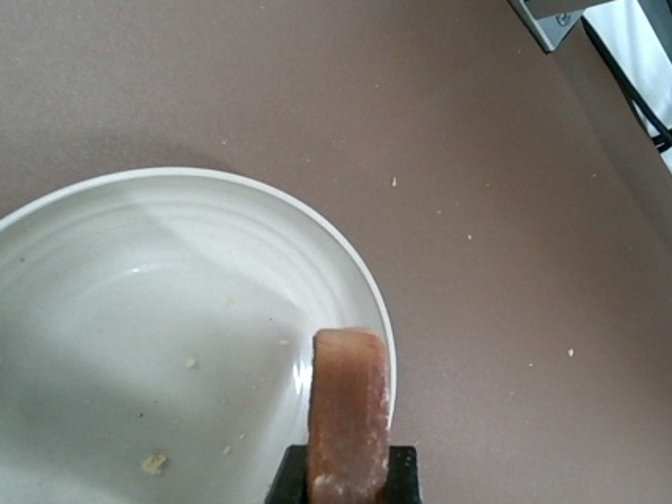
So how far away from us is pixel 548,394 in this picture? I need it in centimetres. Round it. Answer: Roughly 38 centimetres.
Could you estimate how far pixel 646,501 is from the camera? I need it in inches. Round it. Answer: 18 inches from the camera.
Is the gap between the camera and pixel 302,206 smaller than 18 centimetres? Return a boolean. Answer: false
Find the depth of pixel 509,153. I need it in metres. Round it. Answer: The depth is 0.34 metres.
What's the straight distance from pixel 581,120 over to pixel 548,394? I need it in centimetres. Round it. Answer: Straight line: 18 centimetres.
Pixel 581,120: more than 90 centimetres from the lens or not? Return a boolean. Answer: false
